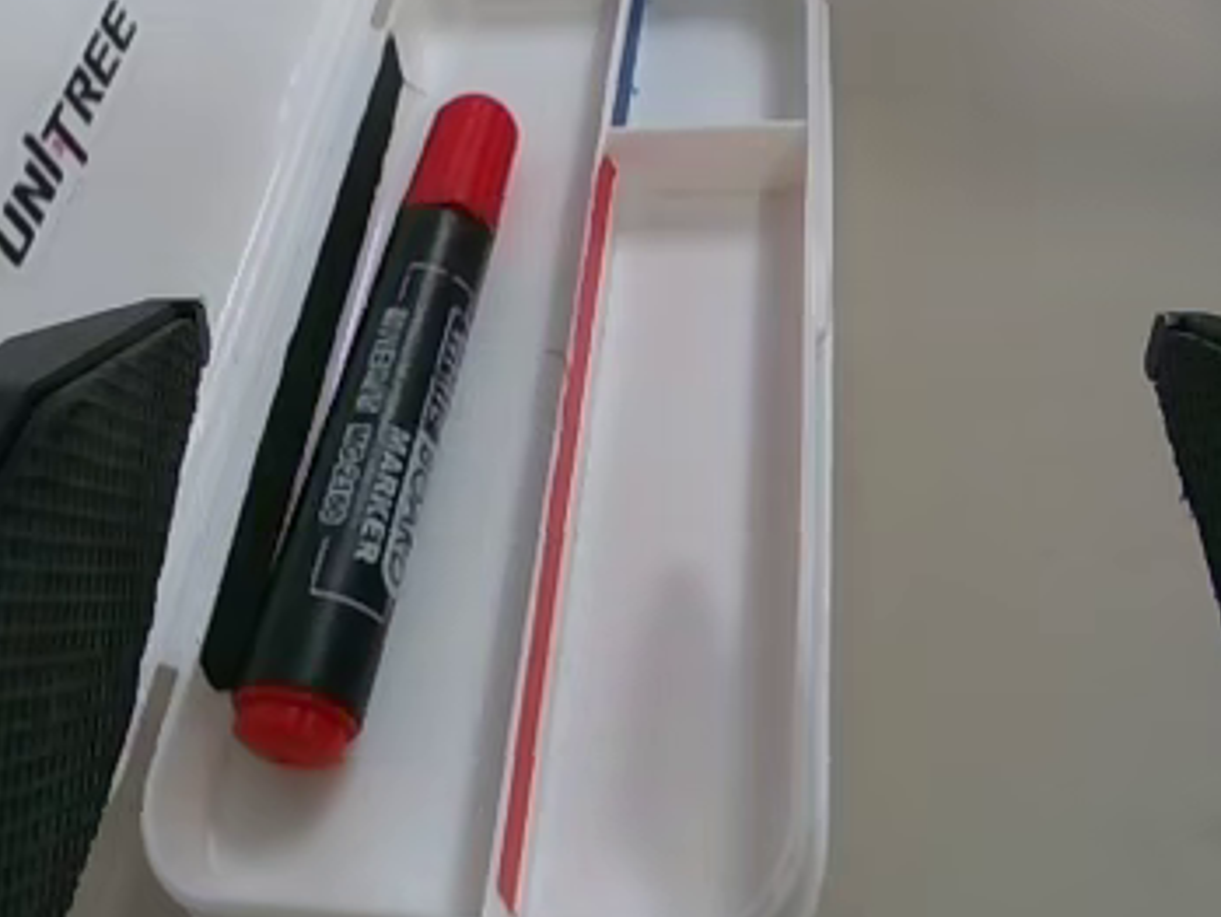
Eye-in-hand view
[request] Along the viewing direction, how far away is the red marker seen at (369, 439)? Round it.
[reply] 9 inches
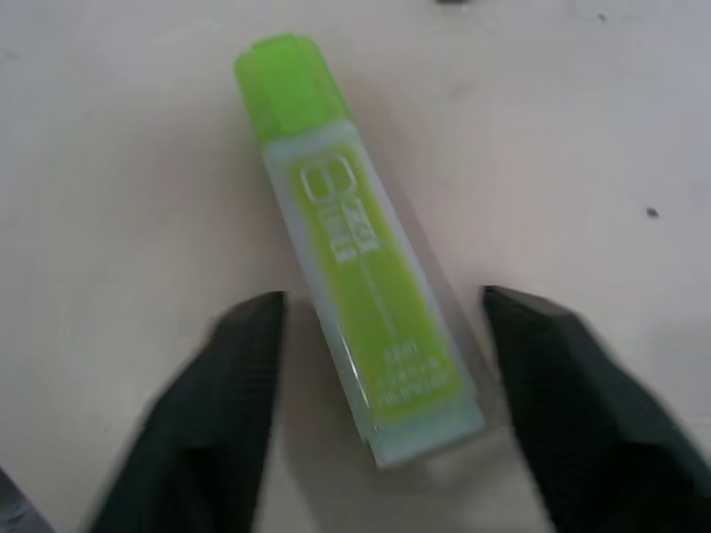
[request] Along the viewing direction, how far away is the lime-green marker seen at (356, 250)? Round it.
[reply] 4 inches
